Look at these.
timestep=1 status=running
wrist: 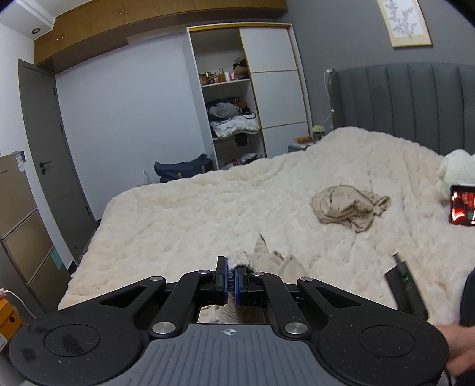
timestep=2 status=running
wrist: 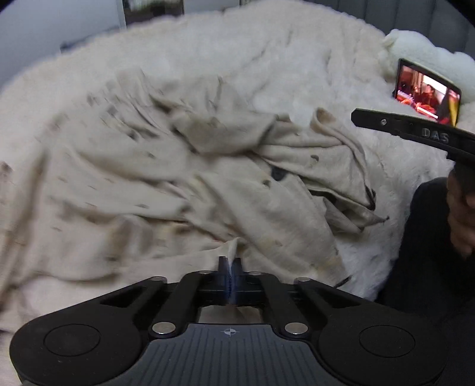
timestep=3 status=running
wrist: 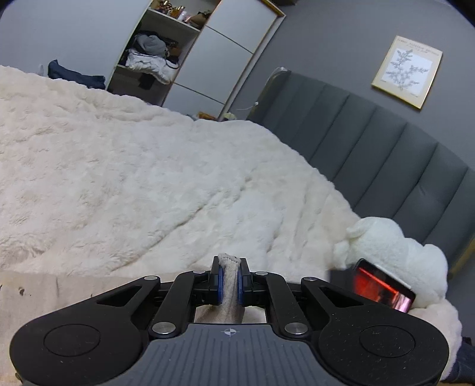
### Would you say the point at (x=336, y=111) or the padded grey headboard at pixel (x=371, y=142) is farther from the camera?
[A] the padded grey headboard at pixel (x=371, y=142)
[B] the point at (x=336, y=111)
B

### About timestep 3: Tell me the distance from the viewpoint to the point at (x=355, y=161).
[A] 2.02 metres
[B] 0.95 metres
B

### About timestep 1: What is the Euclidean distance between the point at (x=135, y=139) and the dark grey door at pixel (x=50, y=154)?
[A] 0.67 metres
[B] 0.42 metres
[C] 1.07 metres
C

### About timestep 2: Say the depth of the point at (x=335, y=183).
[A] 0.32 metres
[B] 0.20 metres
B

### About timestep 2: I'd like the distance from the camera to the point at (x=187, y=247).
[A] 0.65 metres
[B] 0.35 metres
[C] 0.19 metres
C

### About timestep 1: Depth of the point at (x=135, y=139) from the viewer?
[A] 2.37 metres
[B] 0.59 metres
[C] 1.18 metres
A

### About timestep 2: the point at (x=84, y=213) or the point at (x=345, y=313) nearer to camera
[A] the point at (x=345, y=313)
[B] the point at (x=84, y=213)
A

